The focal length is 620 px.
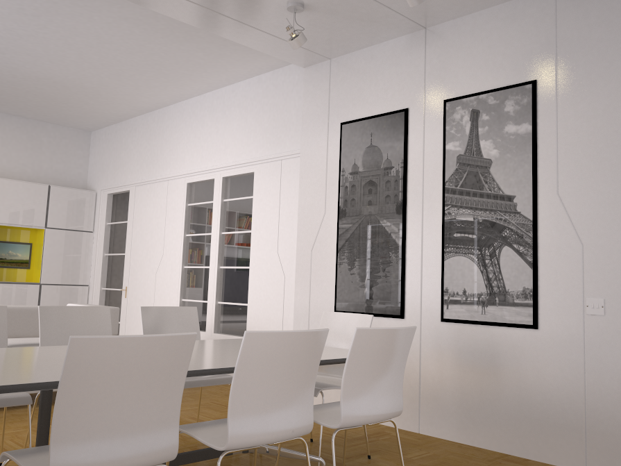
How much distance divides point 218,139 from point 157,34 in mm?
1753

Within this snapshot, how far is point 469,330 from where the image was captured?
4.64 m

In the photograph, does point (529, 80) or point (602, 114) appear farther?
point (529, 80)

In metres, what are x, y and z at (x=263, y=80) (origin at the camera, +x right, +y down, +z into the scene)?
(-0.54, -1.73, 6.96)

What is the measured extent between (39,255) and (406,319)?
6.38m

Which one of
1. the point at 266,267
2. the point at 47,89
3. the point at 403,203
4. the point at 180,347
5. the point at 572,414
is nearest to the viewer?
the point at 180,347

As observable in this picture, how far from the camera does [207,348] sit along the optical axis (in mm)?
3699

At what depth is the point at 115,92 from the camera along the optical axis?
7.91 meters

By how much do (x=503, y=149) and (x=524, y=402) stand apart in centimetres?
181

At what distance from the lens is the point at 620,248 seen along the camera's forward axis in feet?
12.8

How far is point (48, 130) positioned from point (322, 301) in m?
6.14

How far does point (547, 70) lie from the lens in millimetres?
4364

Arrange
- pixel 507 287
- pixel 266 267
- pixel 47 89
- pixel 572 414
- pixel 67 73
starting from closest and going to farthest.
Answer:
pixel 572 414
pixel 507 287
pixel 266 267
pixel 67 73
pixel 47 89

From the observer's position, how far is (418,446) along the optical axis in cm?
448

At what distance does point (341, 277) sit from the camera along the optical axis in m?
5.59

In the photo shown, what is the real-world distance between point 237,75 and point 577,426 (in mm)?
5030

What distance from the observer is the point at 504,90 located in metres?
4.57

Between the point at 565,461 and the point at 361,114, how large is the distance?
3.23m

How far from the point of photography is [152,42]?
6.18 m

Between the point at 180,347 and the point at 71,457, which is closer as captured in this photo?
the point at 71,457

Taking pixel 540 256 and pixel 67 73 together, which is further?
pixel 67 73

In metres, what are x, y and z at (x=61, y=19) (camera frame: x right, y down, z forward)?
(-2.33, -2.00, 5.70)

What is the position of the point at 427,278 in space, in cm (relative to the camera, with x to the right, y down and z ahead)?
(94, 36, 494)
